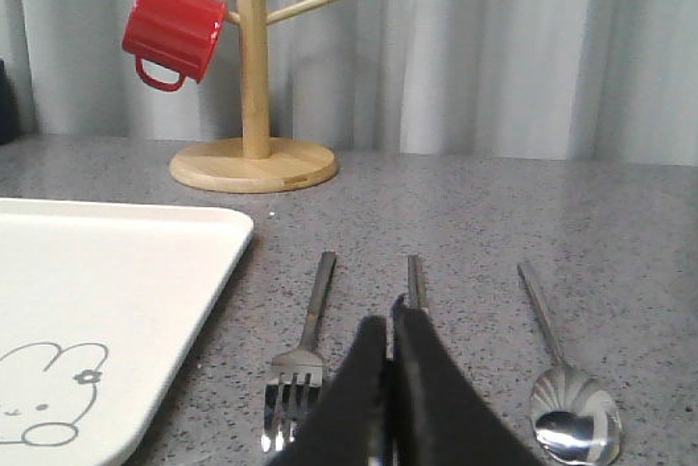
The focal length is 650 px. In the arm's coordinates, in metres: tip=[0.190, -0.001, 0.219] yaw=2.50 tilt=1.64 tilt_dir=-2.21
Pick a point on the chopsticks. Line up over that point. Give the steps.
Chopsticks: pixel (413, 280)
Spot straight below the gripper: below the picture
Offset right in the picture ≈ 0.016 m
Offset up in the picture ≈ 0.259 m
Picture right, in the arm's axes = (cos(yaw), sin(yaw)) = (cos(2.50), sin(2.50)) = (-0.801, 0.598)
Picture up, in the arm's axes = (-sin(yaw), cos(yaw)) = (-0.598, -0.801)
Move = offset right × picture right + offset up × picture up = 0.016 × (-0.801, 0.598) + 0.259 × (-0.598, -0.801) = (-0.168, -0.198) m
New position = tip + move = (0.190, -0.001) + (-0.168, -0.198) = (0.022, -0.199) m
Distance to move = √((-0.168)² + (-0.198)²) = 0.260 m
Already lined up (within 0.02 m)? 0.260 ≥ 0.02, so no
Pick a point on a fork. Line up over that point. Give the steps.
Fork: pixel (304, 359)
Spot straight below the gripper: below the picture
Offset right in the picture ≈ -0.038 m
Offset up in the picture ≈ 0.154 m
Picture right, in the arm's axes = (cos(yaw), sin(yaw)) = (cos(2.50), sin(2.50)) = (-0.801, 0.598)
Picture up, in the arm's axes = (-sin(yaw), cos(yaw)) = (-0.598, -0.801)
Move = offset right × picture right + offset up × picture up = -0.038 × (-0.801, 0.598) + 0.154 × (-0.598, -0.801) = (-0.062, -0.146) m
New position = tip + move = (0.190, -0.001) + (-0.062, -0.146) = (0.128, -0.147) m
Distance to move = √((-0.062)² + (-0.146)²) = 0.159 m
Already lined up (within 0.02 m)? 0.159 ≥ 0.02, so no
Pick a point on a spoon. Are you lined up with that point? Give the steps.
Spoon: pixel (561, 382)
Spot straight below the gripper: below the picture
Offset right in the picture ≈ 0.081 m
Offset up in the picture ≈ 0.161 m
Picture right, in the arm's axes = (cos(yaw), sin(yaw)) = (cos(2.50), sin(2.50)) = (-0.801, 0.598)
Picture up, in the arm's axes = (-sin(yaw), cos(yaw)) = (-0.598, -0.801)
Move = offset right × picture right + offset up × picture up = 0.081 × (-0.801, 0.598) + 0.161 × (-0.598, -0.801) = (-0.161, -0.081) m
New position = tip + move = (0.190, -0.001) + (-0.161, -0.081) = (0.029, -0.082) m
Distance to move = √((-0.161)² + (-0.081)²) = 0.180 m
Lined up (within 0.02 m)? 0.180 ≥ 0.02, so no
